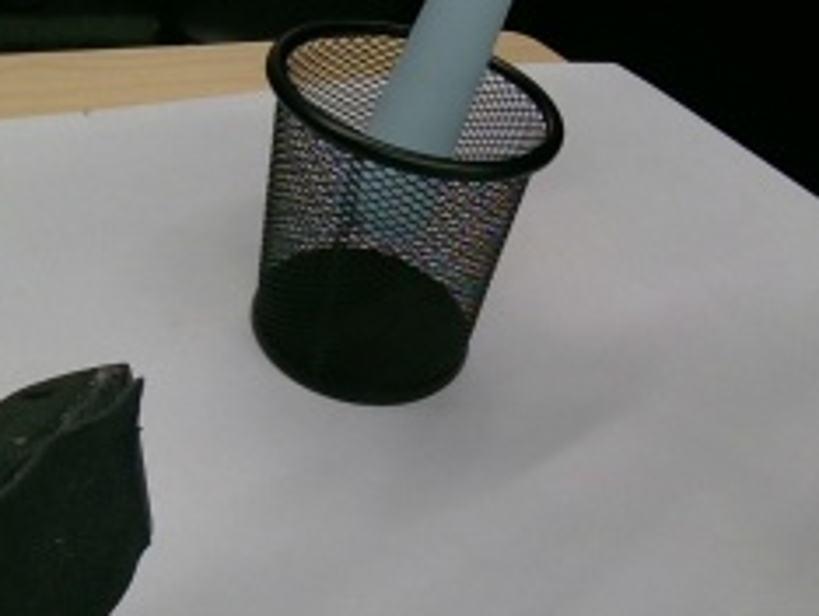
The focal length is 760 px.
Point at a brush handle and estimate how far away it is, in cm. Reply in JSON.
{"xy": [449, 57], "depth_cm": 21.6}
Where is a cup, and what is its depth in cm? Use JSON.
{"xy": [397, 236], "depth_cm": 21.9}
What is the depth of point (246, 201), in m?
0.331
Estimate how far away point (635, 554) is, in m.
0.256
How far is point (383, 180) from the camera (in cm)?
20.5
